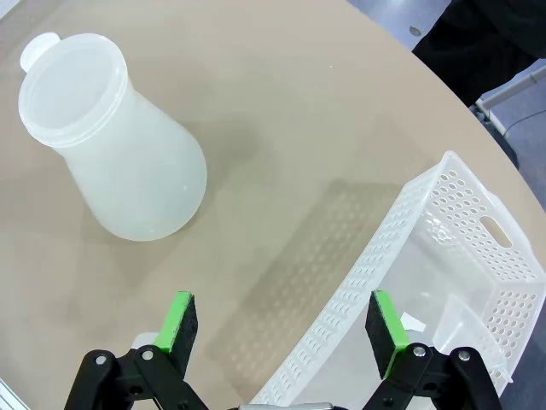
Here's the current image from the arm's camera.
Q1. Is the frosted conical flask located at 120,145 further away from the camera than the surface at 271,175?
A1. No.

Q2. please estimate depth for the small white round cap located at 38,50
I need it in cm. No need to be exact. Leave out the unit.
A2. 24

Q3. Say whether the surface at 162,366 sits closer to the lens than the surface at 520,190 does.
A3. Yes.

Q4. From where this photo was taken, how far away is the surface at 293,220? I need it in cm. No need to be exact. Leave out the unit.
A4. 27

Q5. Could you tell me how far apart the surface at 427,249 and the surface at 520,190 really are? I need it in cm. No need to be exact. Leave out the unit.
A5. 21

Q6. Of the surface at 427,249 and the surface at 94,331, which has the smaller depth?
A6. surface at 94,331

